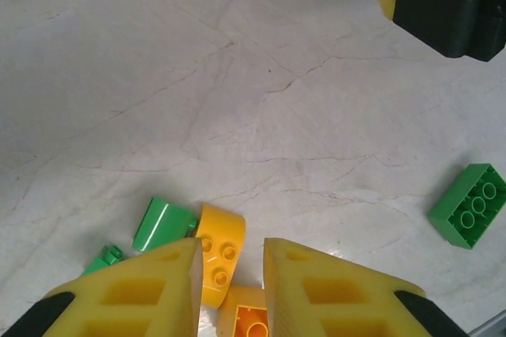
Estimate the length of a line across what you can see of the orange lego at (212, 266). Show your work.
Real size ≈ 5.8 cm
Edge pixels: (203, 303), (226, 211)
Size in the image = √((226 - 203)² + (303 - 211)²) = 95 px
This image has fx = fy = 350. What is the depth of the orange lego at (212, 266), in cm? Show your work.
Distance from the camera = focal length × real size / size in the image = 350 × 5.8 / 95 = 21.4 cm
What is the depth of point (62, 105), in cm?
23.1
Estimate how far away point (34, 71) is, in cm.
23.0
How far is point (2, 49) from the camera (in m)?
0.227
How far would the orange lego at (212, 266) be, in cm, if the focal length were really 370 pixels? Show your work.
Distance from the camera = focal length × real size / size in the image = 370 × 5.8 / 95 = 22.6 cm
